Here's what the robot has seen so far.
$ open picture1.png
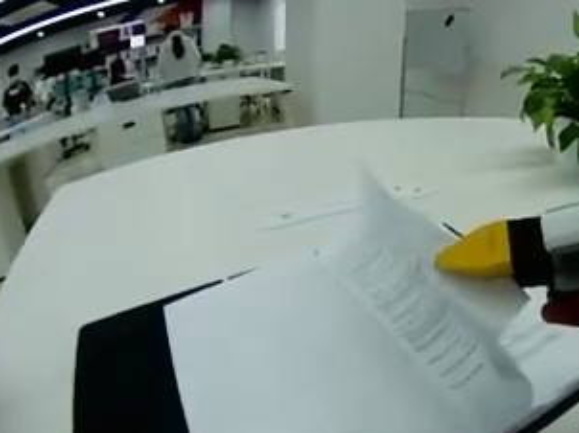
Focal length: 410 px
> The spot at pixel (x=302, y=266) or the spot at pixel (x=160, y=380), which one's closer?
the spot at pixel (x=160, y=380)
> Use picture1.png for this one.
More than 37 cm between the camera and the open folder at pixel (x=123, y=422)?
no
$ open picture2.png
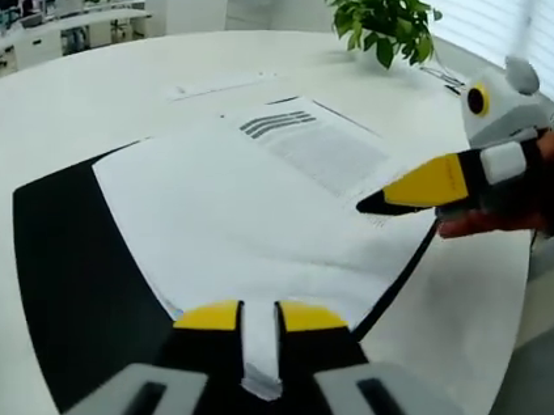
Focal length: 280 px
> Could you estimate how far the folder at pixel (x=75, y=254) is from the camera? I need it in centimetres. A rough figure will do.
19 cm
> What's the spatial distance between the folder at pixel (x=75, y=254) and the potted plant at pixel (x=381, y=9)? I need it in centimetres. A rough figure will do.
96 cm
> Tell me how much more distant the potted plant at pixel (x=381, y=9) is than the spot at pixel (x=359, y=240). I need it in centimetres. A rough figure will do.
42 cm
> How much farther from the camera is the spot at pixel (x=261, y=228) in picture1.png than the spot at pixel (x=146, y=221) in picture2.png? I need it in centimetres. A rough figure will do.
35 cm
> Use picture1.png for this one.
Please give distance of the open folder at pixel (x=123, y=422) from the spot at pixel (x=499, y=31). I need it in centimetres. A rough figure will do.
327 cm
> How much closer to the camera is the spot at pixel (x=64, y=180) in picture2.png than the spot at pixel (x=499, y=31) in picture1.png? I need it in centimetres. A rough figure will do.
235 cm
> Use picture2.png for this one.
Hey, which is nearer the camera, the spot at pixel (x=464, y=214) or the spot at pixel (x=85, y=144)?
the spot at pixel (x=464, y=214)
